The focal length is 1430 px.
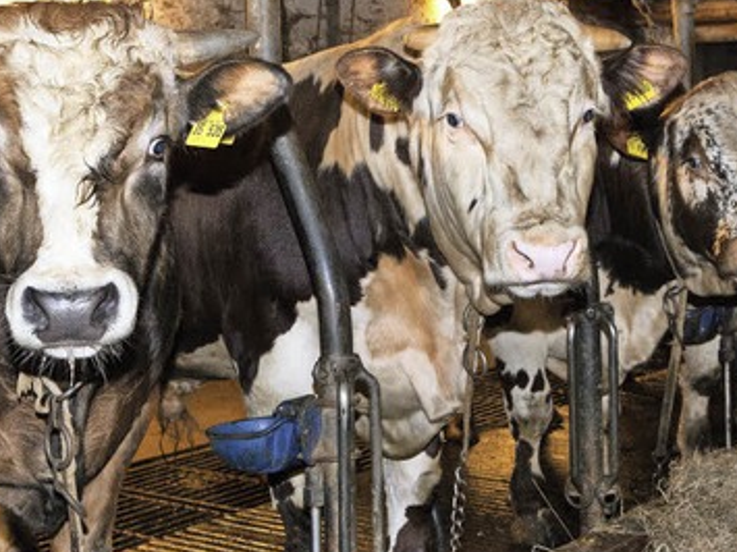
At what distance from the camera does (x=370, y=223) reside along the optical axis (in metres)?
4.57

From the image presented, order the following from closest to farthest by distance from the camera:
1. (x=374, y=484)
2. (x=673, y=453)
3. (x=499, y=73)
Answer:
(x=374, y=484)
(x=499, y=73)
(x=673, y=453)

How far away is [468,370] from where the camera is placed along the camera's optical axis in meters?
4.47

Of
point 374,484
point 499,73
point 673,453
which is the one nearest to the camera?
point 374,484

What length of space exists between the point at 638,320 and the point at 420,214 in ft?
6.52

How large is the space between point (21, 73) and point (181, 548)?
3102mm

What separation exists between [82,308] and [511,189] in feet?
4.64

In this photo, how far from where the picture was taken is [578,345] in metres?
4.47

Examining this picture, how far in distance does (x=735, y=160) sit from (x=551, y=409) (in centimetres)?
126

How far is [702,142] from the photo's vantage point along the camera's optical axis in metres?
5.67

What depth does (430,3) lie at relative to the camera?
34.4 feet

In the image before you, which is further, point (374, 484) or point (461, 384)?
point (461, 384)

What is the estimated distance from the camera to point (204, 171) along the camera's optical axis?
461 cm

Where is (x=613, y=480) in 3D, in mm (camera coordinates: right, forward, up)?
(763, 4438, -638)

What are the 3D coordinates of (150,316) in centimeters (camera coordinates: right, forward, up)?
(-58, 386, -11)

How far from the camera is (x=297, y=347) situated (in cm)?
442

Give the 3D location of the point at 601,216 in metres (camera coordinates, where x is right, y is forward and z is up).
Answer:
(0.99, 6.09, 0.25)

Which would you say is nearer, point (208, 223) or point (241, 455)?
point (241, 455)

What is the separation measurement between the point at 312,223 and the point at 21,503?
1216 mm

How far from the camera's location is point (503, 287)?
3.82 meters

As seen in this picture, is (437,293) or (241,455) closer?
(241,455)

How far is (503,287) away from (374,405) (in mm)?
595

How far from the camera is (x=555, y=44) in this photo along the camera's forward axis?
13.6 feet
